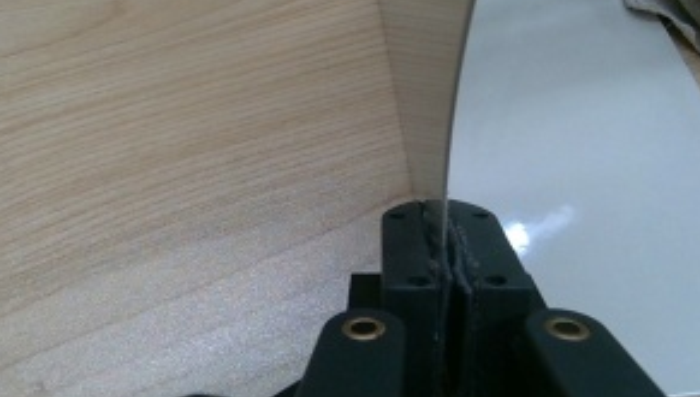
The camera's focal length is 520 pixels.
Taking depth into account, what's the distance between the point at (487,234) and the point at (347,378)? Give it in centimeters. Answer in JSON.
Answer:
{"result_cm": 3.7}
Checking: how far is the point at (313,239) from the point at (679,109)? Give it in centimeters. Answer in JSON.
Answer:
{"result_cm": 10.8}
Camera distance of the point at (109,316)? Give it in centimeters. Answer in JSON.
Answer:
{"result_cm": 11.1}
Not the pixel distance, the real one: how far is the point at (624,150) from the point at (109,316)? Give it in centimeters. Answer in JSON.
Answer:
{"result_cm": 12.9}
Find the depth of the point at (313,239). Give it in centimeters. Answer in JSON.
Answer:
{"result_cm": 12.1}
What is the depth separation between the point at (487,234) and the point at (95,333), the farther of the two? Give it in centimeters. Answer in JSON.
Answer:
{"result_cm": 2.4}
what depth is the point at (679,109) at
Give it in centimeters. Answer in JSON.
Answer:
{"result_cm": 14.0}
